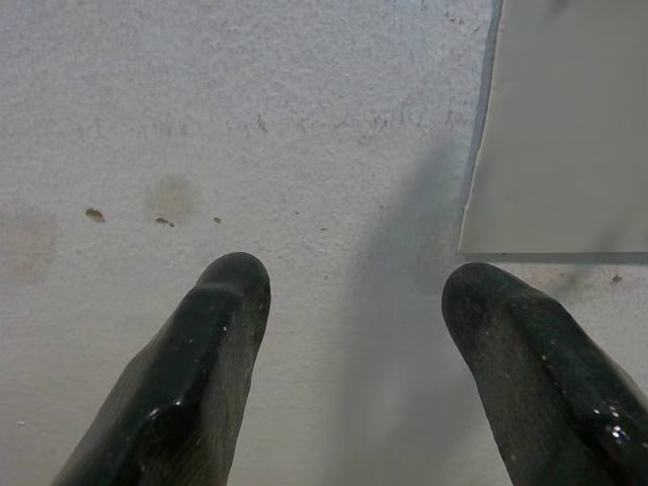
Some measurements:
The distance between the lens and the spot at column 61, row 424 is 28.8 centimeters.
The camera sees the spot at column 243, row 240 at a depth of 21.7 centimeters.
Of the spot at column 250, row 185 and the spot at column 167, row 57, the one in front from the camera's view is the spot at column 167, row 57.
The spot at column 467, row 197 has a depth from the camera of 20.5 centimeters.
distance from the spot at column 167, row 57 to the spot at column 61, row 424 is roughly 26.4 centimeters
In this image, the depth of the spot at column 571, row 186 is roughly 20.0 centimeters.
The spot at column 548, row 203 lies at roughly 20.5 centimeters from the camera.
